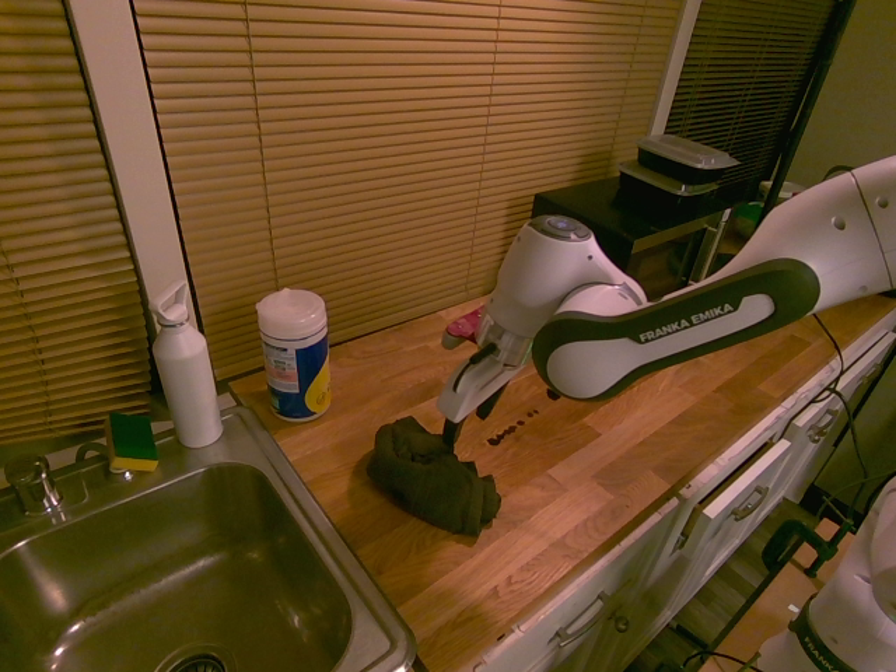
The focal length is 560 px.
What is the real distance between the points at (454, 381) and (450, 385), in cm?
0.9
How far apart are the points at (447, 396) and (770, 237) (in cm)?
38.0
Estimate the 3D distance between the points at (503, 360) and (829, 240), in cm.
35.3
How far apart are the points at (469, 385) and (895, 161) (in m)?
0.446
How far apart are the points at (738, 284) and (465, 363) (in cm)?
30.9
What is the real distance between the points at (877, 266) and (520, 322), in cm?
33.5
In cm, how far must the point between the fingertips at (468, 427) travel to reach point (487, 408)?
4.4
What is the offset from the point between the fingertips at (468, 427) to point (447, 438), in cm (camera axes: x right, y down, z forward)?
-3.1, 1.0, -3.6
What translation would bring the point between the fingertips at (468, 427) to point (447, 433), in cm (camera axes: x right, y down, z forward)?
-3.1, 0.1, -4.4
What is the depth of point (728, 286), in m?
0.484
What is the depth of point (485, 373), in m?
0.672
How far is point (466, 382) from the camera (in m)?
0.667
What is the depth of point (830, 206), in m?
0.474
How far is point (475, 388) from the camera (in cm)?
66.9
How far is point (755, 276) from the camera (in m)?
0.476
